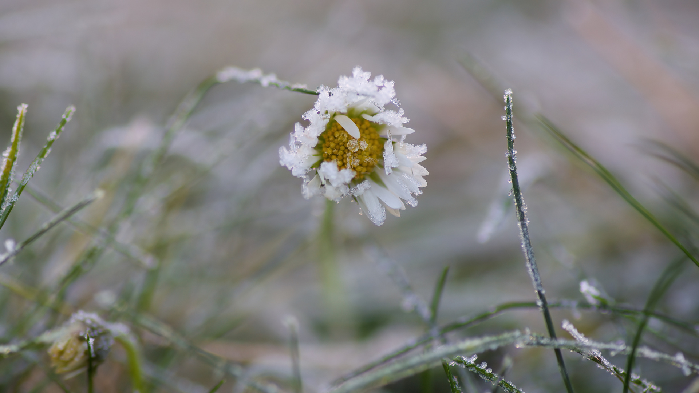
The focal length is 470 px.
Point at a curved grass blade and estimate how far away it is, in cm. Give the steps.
Pixel: (648, 308)
Edge pixels: (623, 392), (679, 258)
Span in pixels = √((679 − 623)² + (392 − 258)²) = 145 px
Physical span ≈ 1.6 cm
Depth = focal length × physical span ÷ span in pixels = 470 × 1.6 ÷ 145 = 5.2 cm
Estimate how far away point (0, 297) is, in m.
0.070
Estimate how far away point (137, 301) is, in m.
0.070
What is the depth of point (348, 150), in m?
0.047
